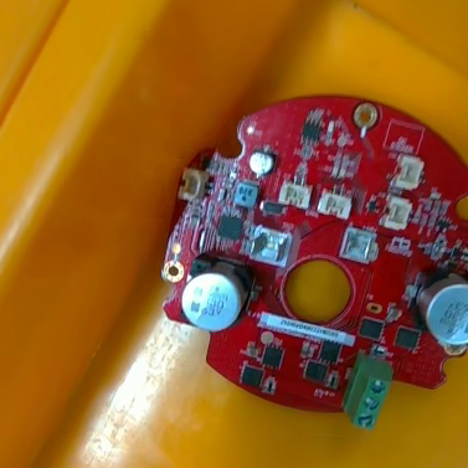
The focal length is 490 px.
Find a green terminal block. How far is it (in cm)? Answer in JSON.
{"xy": [370, 384], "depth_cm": 12.9}
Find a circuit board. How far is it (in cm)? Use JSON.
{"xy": [384, 199], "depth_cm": 13.2}
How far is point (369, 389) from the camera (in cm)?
12.9
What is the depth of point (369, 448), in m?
0.15
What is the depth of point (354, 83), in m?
0.14
